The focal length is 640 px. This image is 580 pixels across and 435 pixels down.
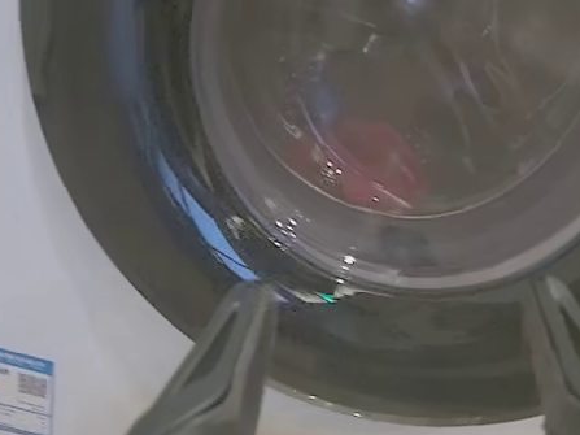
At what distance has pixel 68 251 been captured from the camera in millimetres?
547

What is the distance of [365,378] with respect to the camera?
0.512 meters

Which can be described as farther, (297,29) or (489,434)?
(489,434)

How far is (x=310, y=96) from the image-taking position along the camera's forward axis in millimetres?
473

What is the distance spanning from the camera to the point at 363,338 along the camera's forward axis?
1.648 feet

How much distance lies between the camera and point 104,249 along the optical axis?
0.500 meters

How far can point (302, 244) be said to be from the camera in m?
0.515

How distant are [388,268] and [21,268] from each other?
29.9 cm

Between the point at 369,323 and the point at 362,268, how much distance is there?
0.145 ft

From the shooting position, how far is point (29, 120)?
49.3 cm

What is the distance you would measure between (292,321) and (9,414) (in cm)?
33.5

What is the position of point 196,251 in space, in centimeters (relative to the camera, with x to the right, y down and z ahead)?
(-6.7, 2.5, 49.3)

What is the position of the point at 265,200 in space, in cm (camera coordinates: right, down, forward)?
(-1.8, -1.3, 51.0)

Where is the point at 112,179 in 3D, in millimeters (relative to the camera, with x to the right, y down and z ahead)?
(-120, -26, 473)

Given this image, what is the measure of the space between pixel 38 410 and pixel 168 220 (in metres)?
0.295

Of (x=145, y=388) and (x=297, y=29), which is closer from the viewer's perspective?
(x=297, y=29)

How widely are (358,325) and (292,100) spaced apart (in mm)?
179

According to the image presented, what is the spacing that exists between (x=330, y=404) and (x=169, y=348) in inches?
6.29

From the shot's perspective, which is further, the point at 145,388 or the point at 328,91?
the point at 145,388

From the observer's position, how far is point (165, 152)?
471 millimetres

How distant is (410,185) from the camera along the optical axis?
0.489 metres
